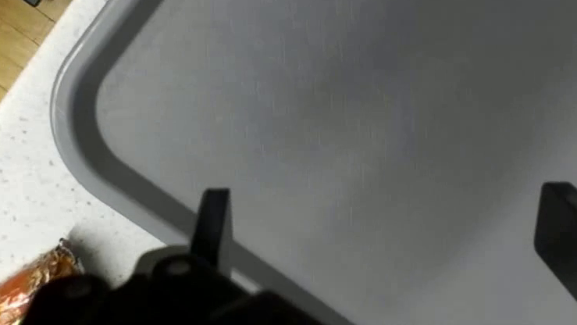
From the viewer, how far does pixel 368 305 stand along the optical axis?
0.374 m

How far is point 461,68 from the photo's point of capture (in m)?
0.328

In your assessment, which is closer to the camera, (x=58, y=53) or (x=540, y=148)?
(x=58, y=53)

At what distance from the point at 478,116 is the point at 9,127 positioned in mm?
268

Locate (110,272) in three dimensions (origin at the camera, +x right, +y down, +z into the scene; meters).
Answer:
(-0.109, 0.067, 0.349)

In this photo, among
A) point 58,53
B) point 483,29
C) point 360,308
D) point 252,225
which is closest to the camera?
point 58,53

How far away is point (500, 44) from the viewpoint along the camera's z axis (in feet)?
1.068

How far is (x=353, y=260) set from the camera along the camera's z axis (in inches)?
14.25

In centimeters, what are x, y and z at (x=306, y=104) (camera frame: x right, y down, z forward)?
(1.0, -3.3, 32.4)

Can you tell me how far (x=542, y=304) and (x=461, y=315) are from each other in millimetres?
56

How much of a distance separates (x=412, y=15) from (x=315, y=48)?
0.057m

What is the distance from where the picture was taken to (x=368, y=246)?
36.0 cm

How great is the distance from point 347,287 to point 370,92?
128 millimetres

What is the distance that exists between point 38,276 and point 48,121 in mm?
88

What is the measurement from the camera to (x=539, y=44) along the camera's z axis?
32.8 centimetres

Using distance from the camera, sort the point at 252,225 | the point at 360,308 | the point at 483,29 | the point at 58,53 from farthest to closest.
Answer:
the point at 360,308 > the point at 252,225 > the point at 483,29 > the point at 58,53

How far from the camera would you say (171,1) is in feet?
0.975

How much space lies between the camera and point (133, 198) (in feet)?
1.046

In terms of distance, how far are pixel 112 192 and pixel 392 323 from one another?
20.0 cm

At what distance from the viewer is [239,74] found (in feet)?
1.032

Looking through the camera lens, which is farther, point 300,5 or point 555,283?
point 555,283

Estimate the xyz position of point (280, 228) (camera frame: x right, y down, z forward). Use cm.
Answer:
(-0.5, 4.0, 34.9)
